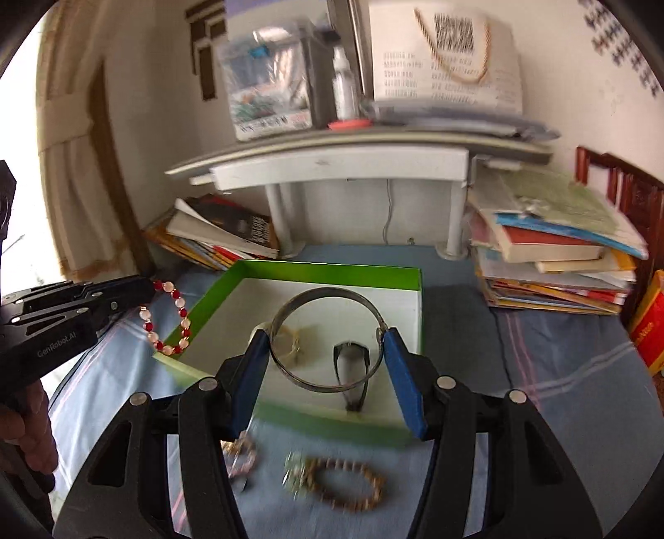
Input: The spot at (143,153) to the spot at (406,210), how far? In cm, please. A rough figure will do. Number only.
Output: 61
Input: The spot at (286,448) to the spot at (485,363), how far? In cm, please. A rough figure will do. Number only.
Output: 24
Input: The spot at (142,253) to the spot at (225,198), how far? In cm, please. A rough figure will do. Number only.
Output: 24
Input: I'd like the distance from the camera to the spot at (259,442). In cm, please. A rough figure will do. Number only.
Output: 21
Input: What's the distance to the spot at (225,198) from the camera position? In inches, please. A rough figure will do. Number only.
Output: 23
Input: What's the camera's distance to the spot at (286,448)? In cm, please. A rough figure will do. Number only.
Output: 20
